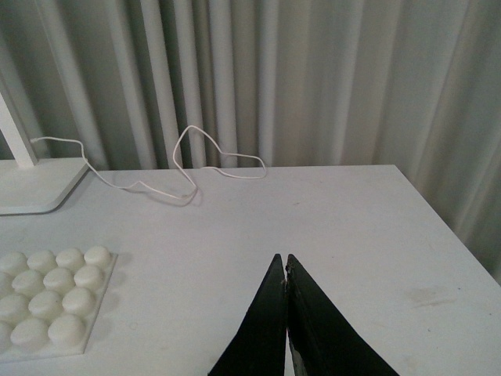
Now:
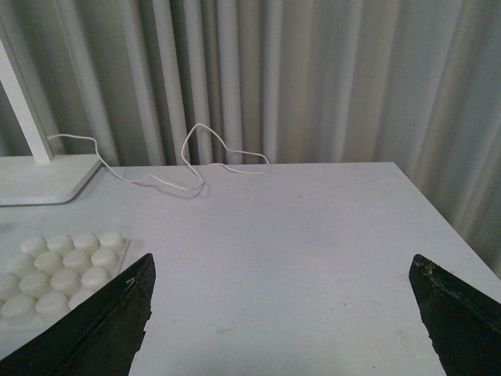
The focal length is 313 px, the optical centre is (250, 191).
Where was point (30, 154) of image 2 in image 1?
[12, 158]
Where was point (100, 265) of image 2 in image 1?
[84, 285]
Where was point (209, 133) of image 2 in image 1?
[202, 135]
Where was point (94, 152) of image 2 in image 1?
[80, 155]
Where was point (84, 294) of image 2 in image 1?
[64, 321]
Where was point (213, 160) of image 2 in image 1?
[206, 162]
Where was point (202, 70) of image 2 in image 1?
[194, 69]
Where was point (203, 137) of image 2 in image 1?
[195, 139]
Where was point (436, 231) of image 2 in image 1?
[441, 242]
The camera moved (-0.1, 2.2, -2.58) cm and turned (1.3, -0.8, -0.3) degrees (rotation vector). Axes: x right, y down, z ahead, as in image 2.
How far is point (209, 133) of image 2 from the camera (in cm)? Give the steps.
Same point in image 1: (202, 135)
Lens distortion: small
Corrected for the turn = (202, 135) rotated by (-1.3, 0.8, 0.3) degrees = (207, 142)
Parallax in y = 142 - 133 = 9 px, too small to triangulate
Depth by eye ≈ 60.1 cm
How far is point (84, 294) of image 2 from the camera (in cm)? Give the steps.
Same point in image 1: (64, 321)
Lens distortion: small
Corrected for the turn = (64, 321) rotated by (-1.3, 0.8, 0.3) degrees = (67, 327)
Parallax in y = 327 - 294 = 33 px
Pixels from centre = 327 - 191 = 136 px
Depth = (focal length * move down - pixels from centre * move ahead) / parallax = (313 * 2.2 - 136 * (-2.58)) / 33 = (688.6 - (-350.88)) / 33 = 1039.48 / 33 = 31.5 cm
